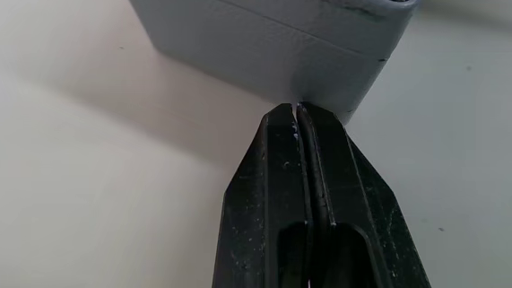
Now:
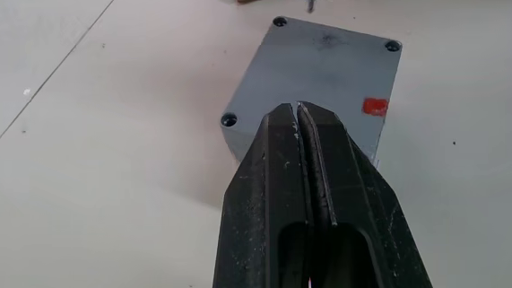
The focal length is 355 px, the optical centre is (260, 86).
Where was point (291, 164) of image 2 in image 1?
on the gripper
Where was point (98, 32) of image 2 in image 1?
out of view
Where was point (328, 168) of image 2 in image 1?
on the gripper
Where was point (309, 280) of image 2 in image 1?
on the gripper
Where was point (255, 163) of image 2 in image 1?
on the gripper
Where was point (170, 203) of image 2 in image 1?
[30, 144]
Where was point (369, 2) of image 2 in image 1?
out of view
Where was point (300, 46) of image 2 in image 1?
out of view
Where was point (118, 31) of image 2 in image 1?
out of view
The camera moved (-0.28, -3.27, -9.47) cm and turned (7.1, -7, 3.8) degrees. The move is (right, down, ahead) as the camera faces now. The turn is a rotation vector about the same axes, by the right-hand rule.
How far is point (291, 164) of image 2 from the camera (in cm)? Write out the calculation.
Same point in image 1: it moves with the camera, so can't triangulate
Estimated depth ≈ 6.7 cm
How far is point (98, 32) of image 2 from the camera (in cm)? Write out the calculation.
Same point in image 1: out of view, so can't triangulate
Estimated depth ≈ 30.0 cm
